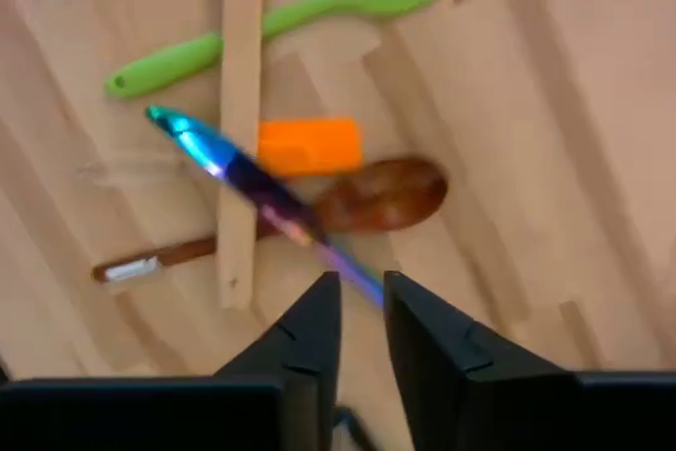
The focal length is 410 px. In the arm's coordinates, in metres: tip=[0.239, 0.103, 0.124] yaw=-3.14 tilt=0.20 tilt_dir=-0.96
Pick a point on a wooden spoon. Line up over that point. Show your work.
Wooden spoon: pixel (377, 201)
Spot straight below the gripper: (375, 213)
Error right in the image ≈ 0.001 m
Error up in the image ≈ 0.007 m
Image right, in the arm's axes = (cos(yaw), sin(yaw)) = (cos(-3.14), sin(-3.14)) = (-1.000, -0.002)
Image up, in the arm's axes = (-sin(yaw), cos(yaw)) = (0.002, -1.000)
Move = error right * image right + error up * image up = 0.001 * (-1.000, -0.002) + 0.007 * (0.002, -1.000) = (-0.001, -0.007) m
New position = tip + move = (0.239, 0.103) + (-0.001, -0.007) = (0.238, 0.096) m
Distance to move = sqrt((-0.001)^2 + (-0.007)^2) = 0.007 m
Lined up before moving (within 0.02 m)? 0.007 < 0.02, so yes
